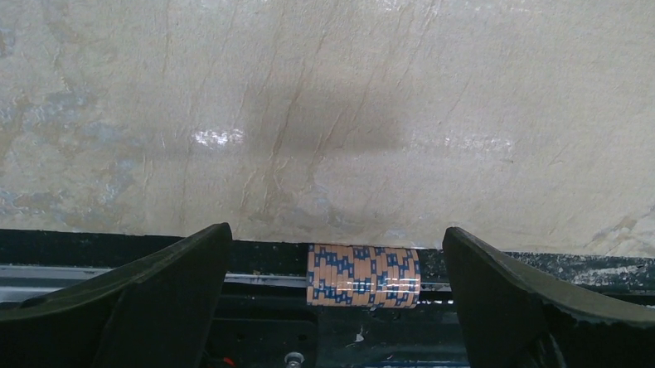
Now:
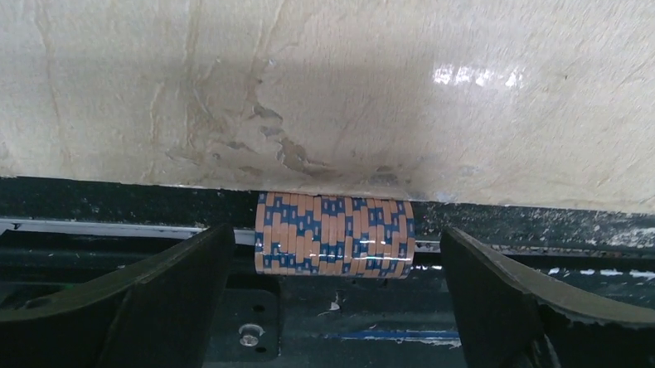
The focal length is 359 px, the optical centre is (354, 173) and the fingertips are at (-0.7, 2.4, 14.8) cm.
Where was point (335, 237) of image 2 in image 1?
[364, 275]
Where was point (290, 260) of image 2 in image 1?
[332, 292]
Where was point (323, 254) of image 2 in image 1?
[356, 287]
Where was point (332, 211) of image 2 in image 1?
[361, 256]
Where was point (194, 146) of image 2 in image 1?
[268, 211]
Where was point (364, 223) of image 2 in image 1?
[384, 264]
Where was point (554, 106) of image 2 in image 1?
[508, 180]
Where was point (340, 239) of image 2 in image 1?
[367, 276]
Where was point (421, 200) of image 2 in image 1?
[423, 248]
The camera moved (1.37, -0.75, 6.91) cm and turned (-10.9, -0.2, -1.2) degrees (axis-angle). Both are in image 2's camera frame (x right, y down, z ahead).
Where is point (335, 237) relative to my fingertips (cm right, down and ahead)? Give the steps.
Same point in image 1: (364, 275)
Lens distortion: small
Corrected for the turn = (364, 275) rotated by (10.9, 0.2, 1.2) degrees = (364, 204)
Shift in y = 204 - 237 = -33 px
Pixels from centre = 204 - 173 = 31 px
Depth = (focal length * move down - pixels from centre * move ahead) / shift = (359 * (-0.75) - 31 * 6.91) / (-33) = (-269.25 - 214.21) / (-33) = -483.46 / (-33) = 14.7 cm
Right of the camera = (x - centre x) * depth / focal length = (335 - 354) * 14.7 / 359 = -0.8 cm
Down from the camera = (y - centre y) * depth / focal length = (237 - 173) * 14.7 / 359 = 2.6 cm
Offset = (right, down, depth) - fingertips = (-0.8, 2.6, 14.7) - (-0.7, 2.4, 14.8) = (-0.1, 0.2, -0.1) cm
Would the fingertips close on that exact spot? yes
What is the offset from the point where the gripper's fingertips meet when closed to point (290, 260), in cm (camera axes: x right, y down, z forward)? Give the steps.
Same point in image 1: (332, 292)
Lens distortion: small
Corrected for the turn = (332, 292) rotated by (10.9, 0.2, 1.2) degrees = (332, 219)
Shift in x = 332 - 290 = 42 px
Pixels from centre = 332 - 354 = -22 px
Depth = (focal length * move right - pixels from centre * move ahead) / shift = (359 * 1.37 - (-22) * 6.91) / 42 = (491.83 - (-152.02)) / 42 = 643.85 / 42 = 15.3 cm
Right of the camera = (x - centre x) * depth / focal length = (290 - 354) * 15.3 / 359 = -2.7 cm
Down from the camera = (y - centre y) * depth / focal length = (260 - 173) * 15.3 / 359 = 3.7 cm
Offset = (right, down, depth) - fingertips = (-2.7, 3.7, 15.3) - (-0.7, 2.4, 14.8) = (-2.0, 1.3, 0.5) cm
Would the fingertips close on that exact spot? maybe
